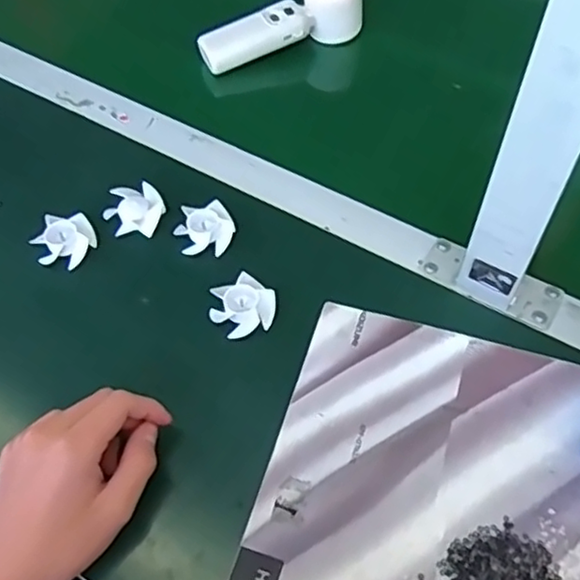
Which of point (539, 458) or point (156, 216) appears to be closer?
point (539, 458)

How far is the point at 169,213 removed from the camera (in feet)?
1.73

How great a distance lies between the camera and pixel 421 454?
0.42 m

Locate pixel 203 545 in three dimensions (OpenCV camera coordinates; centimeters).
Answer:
(-5.1, 15.2, 39.1)

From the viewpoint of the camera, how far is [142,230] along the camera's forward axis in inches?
20.62

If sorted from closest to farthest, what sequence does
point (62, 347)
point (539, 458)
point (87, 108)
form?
point (539, 458), point (62, 347), point (87, 108)

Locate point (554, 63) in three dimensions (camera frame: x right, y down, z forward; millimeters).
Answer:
(129, -111, 328)

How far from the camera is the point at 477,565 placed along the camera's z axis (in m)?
0.38

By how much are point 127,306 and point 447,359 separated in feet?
0.77

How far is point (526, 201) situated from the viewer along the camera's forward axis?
395mm

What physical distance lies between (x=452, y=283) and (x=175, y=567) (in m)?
0.27

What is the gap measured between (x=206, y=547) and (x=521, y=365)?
0.783 feet

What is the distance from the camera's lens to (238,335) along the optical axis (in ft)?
1.54

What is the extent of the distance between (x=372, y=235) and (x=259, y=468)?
8.06 inches

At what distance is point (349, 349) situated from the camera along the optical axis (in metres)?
0.46

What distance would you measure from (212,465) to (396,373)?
13.8cm

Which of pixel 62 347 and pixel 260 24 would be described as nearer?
pixel 62 347

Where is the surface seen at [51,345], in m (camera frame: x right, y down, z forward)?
(-0.175, 0.040, 0.479)

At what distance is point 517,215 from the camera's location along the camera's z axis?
1.334 ft

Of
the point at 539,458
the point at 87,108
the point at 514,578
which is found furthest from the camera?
the point at 87,108

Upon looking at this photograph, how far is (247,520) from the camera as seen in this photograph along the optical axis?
39.8 cm

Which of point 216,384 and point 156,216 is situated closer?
point 216,384

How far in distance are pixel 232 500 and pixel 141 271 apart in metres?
0.20
